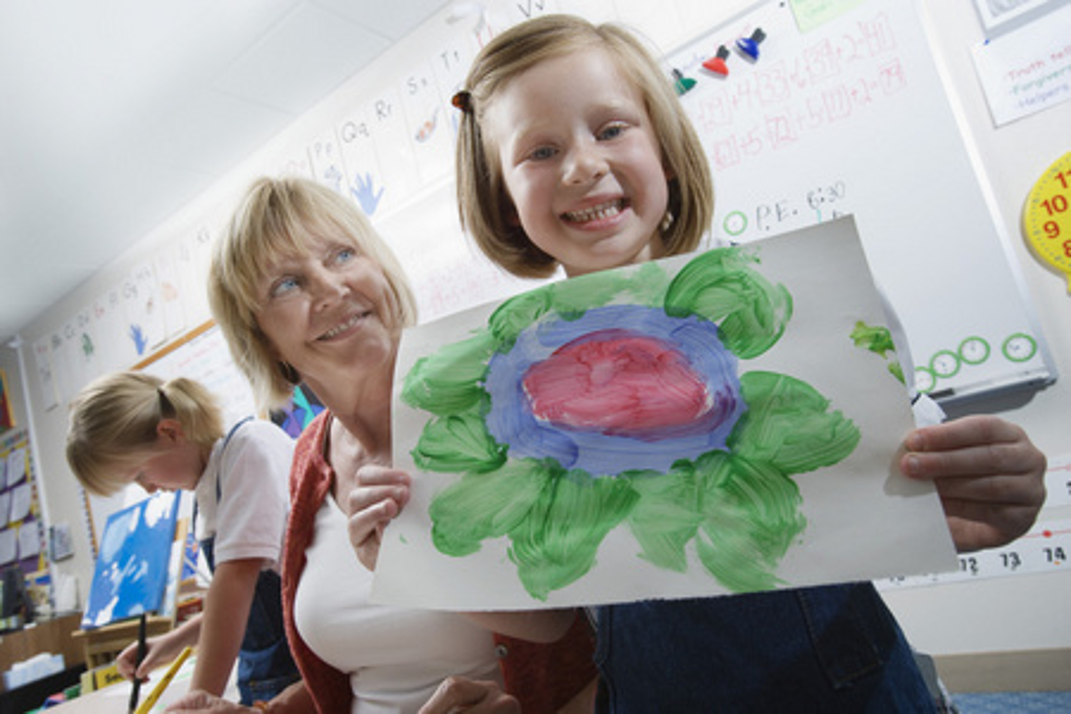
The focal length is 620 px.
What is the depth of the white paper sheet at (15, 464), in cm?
417.8
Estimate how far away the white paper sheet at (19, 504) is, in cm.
412.5
